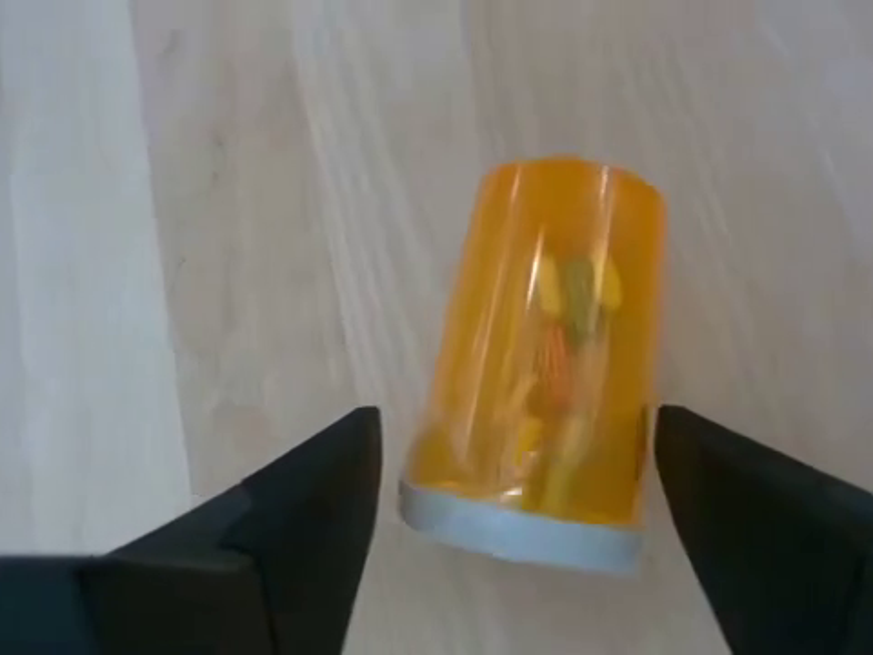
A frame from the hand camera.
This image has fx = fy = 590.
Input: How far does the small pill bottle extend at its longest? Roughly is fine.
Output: 0.07 meters
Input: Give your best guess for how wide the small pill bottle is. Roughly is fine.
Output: 0.04 meters
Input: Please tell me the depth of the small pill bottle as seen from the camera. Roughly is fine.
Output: 0.09 meters
